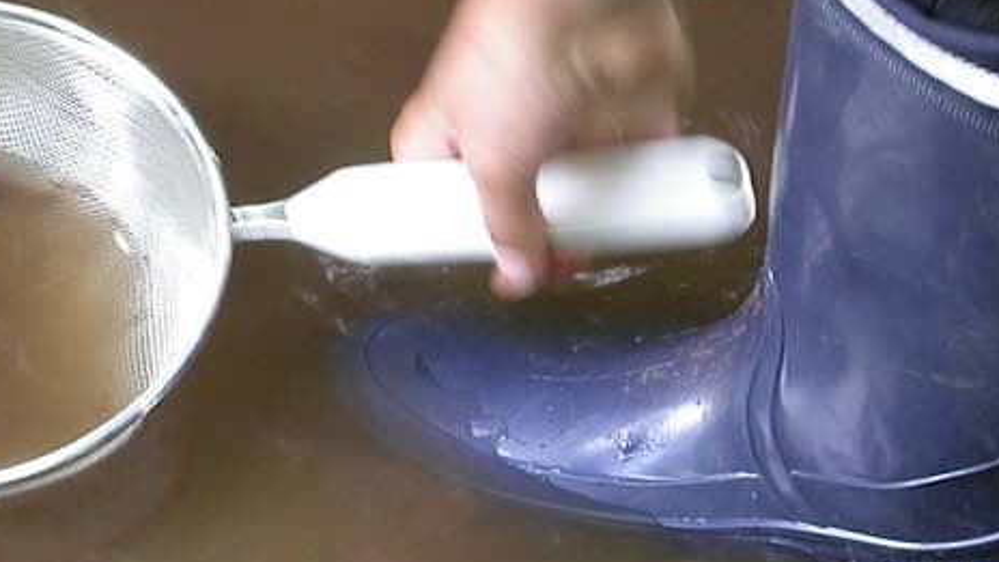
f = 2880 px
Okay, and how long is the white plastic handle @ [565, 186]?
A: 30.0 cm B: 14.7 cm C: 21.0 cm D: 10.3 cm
B
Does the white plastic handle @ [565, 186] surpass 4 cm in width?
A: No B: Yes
A
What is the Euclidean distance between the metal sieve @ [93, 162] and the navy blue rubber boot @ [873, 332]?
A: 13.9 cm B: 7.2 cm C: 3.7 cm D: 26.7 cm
D
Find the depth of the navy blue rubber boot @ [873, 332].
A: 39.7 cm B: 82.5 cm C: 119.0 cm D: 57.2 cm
B
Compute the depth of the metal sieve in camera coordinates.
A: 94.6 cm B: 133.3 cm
A
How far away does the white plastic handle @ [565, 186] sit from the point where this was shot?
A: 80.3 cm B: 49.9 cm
A
